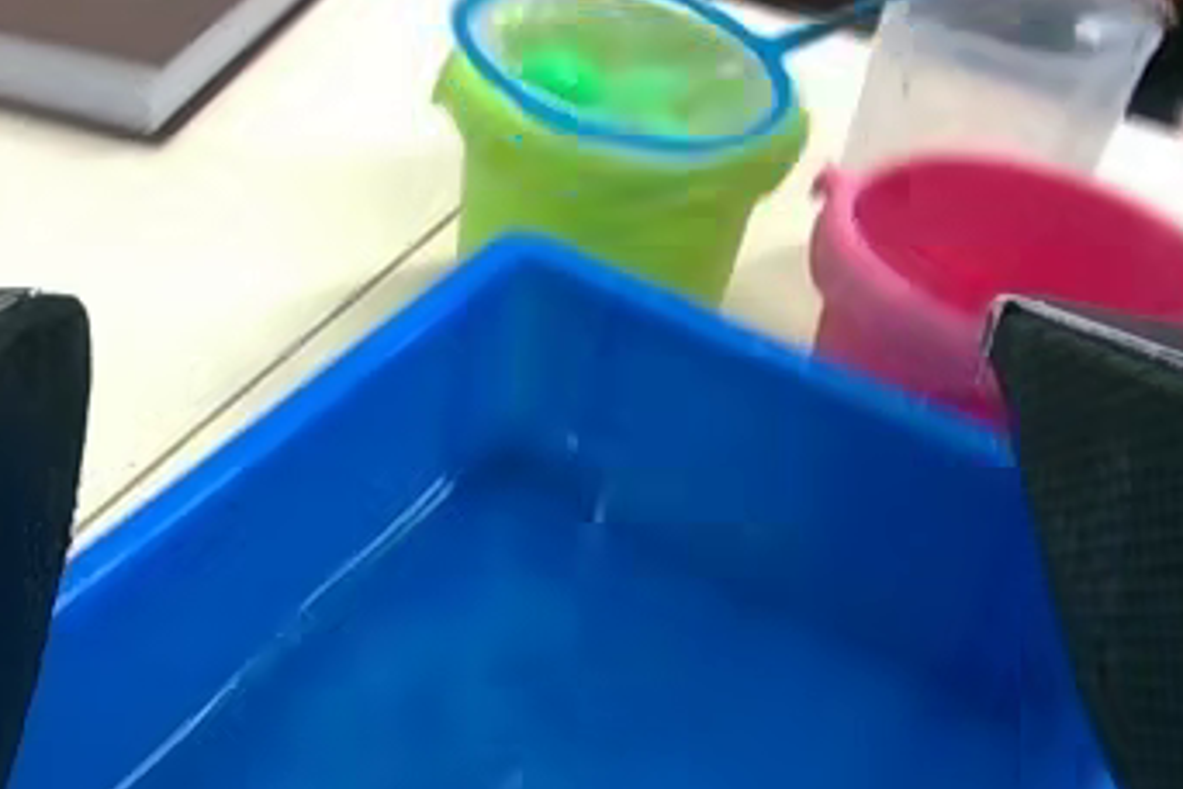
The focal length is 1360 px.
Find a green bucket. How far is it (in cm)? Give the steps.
Pixel: (648, 185)
Edge pixels: (436, 92), (792, 164)
Span in the image = sqrt((792 - 436)^2 + (164 - 92)^2) = 363 px
Real span: about 10.3 cm
Distance = focal length * real span / span in the image = 1360 * 10.3 / 363 = 38.6 cm
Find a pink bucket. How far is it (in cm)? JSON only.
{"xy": [925, 240], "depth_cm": 38.6}
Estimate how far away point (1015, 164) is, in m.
0.381
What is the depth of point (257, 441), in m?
0.283
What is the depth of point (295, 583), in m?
0.320
